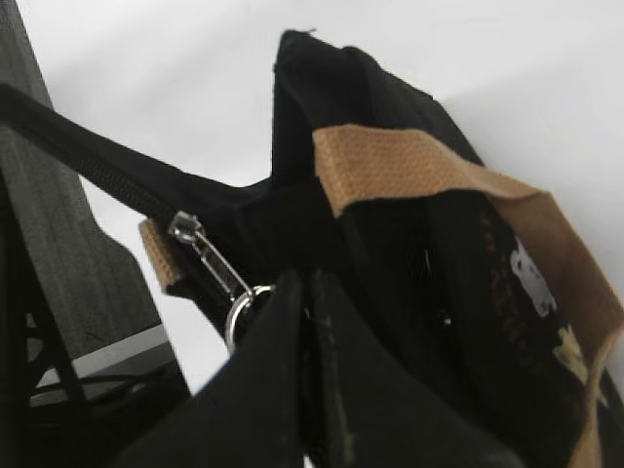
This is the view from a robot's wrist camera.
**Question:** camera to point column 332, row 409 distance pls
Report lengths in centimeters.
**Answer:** 6.8 cm

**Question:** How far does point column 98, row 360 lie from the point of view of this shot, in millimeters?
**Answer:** 821 mm

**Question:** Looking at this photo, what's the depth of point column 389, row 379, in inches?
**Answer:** 3.0 in

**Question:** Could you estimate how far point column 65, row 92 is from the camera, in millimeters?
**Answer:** 481 mm

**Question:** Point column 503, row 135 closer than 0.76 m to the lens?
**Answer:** yes

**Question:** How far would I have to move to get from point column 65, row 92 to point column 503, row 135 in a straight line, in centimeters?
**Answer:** 41.2 cm

